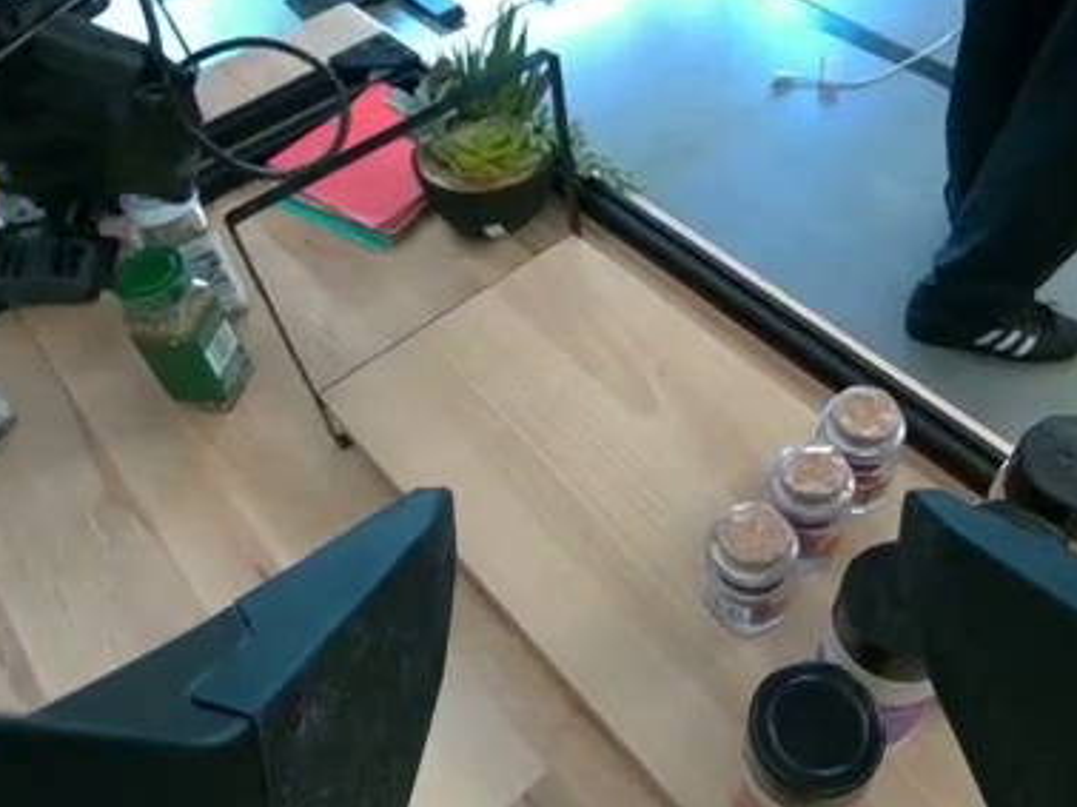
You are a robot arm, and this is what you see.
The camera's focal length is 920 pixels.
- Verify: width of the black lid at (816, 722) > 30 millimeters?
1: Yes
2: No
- 1
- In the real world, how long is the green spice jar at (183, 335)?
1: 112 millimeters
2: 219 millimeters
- 1
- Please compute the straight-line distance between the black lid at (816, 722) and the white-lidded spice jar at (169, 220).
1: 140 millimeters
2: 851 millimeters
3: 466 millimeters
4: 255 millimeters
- 3
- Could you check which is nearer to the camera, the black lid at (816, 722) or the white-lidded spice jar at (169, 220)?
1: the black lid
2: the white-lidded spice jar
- 1
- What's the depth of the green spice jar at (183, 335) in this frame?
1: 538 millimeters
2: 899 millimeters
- 1
